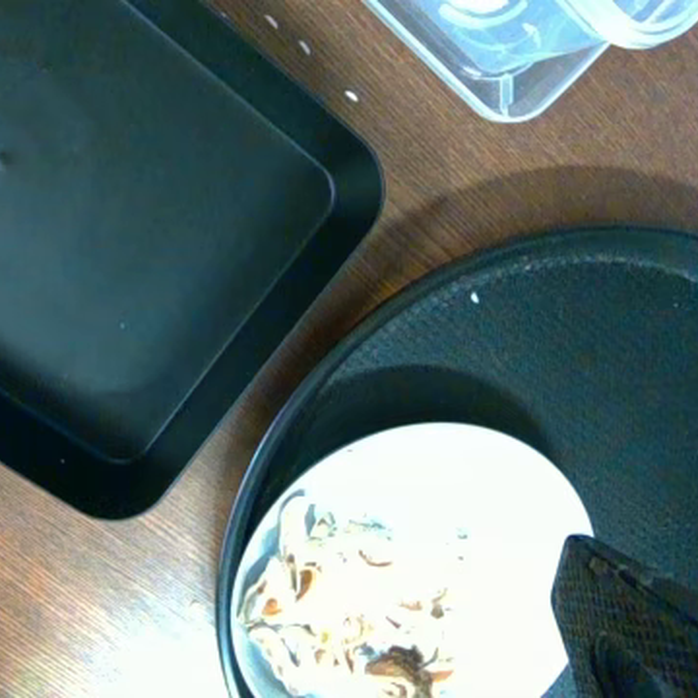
The shallow black tray located at (53, 204) appears at a camera distance of 0.271 m.
The lateral move that lines the hand up with the shallow black tray located at (53, 204) is 0.087 m to the left.
